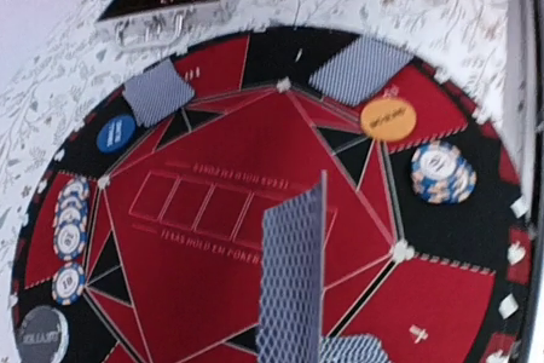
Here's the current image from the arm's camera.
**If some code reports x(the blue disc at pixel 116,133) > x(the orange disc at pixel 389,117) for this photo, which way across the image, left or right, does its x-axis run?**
Left.

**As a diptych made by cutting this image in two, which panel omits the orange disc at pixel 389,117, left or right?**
Left.

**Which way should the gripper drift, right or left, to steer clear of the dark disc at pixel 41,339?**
Right.

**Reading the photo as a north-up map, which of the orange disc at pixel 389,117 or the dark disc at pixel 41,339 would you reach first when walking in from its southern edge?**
The dark disc.

